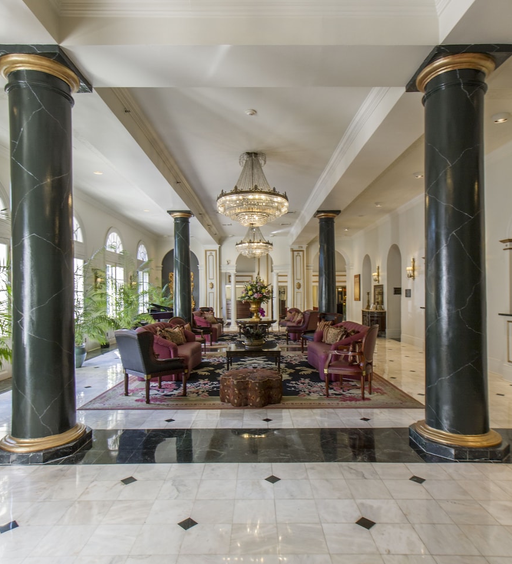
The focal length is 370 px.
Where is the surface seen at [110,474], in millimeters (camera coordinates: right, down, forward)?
(-1238, 1632, 3111)

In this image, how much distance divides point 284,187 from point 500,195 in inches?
176

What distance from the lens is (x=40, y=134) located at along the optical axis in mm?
3395

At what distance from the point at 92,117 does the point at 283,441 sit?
433 cm

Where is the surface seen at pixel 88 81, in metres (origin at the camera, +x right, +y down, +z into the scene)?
(-1.72, -2.04, 3.77)

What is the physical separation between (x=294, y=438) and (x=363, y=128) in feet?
14.0

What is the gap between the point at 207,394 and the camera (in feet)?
18.5

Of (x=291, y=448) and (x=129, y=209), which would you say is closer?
(x=291, y=448)

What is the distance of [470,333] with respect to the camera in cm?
336

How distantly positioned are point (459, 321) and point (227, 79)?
128 inches

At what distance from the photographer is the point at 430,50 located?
11.1 feet

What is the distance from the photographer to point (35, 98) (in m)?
3.37

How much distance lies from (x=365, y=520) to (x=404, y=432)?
5.78ft

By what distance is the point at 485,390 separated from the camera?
3.39 metres

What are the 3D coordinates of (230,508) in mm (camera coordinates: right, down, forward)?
(-184, 1599, 2594)

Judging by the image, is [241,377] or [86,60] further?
[241,377]

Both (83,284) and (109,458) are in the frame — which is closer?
(109,458)

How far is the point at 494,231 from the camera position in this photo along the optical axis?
682 cm

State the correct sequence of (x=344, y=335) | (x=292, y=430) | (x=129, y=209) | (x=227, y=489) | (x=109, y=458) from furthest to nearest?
(x=129, y=209), (x=344, y=335), (x=292, y=430), (x=109, y=458), (x=227, y=489)

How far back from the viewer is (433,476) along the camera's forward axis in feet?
9.93

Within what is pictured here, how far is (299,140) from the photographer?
6235mm

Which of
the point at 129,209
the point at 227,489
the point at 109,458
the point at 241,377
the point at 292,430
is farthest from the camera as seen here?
the point at 129,209

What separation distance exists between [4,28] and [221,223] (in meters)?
10.4
